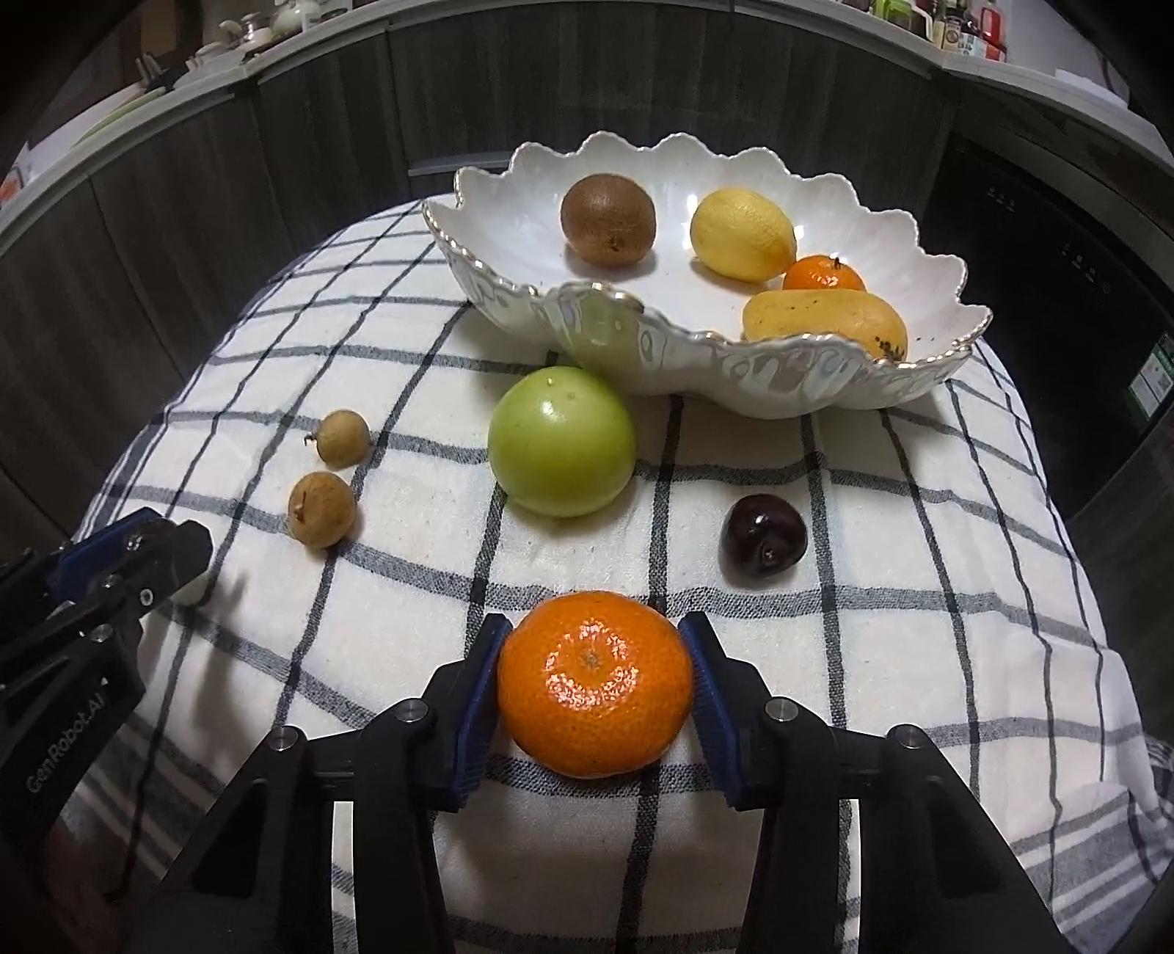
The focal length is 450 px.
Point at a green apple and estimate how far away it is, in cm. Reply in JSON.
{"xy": [560, 428], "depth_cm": 12.6}
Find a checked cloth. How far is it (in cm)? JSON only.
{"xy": [939, 604], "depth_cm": 13.3}
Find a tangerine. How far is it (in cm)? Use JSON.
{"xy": [593, 674], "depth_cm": 8.8}
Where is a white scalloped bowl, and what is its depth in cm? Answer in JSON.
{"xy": [658, 326], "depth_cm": 11.3}
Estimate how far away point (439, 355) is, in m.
0.204
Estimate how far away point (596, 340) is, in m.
0.127
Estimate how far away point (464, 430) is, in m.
0.176
